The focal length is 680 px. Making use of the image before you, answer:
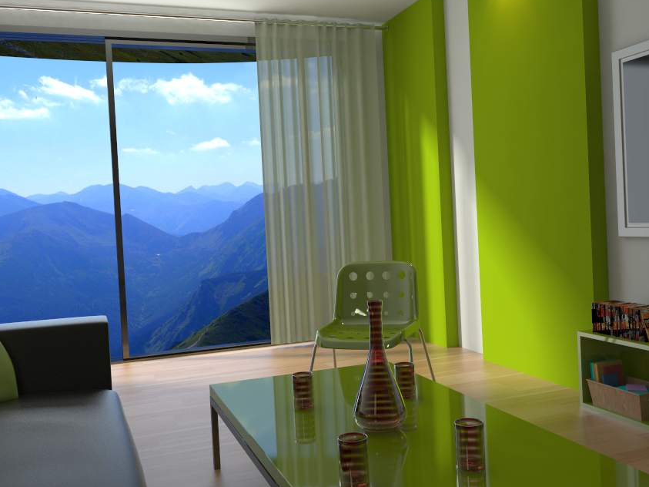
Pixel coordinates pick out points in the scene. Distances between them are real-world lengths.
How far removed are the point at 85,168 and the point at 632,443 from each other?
974 cm

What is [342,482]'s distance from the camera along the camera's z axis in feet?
5.48

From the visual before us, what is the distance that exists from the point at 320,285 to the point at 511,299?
1775 mm

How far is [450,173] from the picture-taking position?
506 cm

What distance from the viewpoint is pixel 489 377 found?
4.09 meters

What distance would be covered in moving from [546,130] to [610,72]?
483 millimetres

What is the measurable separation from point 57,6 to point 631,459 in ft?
15.3

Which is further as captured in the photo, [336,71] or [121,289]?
[336,71]

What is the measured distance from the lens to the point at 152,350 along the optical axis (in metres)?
11.3

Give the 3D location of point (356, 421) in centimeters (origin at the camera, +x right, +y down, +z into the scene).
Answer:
(10, 54, 210)

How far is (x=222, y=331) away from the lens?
11.5 metres

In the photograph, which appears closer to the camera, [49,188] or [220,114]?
[49,188]

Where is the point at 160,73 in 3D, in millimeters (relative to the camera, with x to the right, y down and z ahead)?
(-2685, -2783, 11245)

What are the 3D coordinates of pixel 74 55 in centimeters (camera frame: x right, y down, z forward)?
(-393, -296, 1082)

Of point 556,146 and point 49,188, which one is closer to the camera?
point 556,146

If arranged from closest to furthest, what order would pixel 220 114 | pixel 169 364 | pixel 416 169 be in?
pixel 169 364, pixel 416 169, pixel 220 114

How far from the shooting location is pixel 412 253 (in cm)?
552

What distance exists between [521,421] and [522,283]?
213cm

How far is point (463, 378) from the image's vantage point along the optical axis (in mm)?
4109

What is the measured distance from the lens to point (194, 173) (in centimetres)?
1140

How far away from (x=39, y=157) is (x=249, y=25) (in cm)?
643

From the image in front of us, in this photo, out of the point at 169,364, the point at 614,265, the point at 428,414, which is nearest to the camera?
the point at 428,414

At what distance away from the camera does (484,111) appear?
4.40 meters
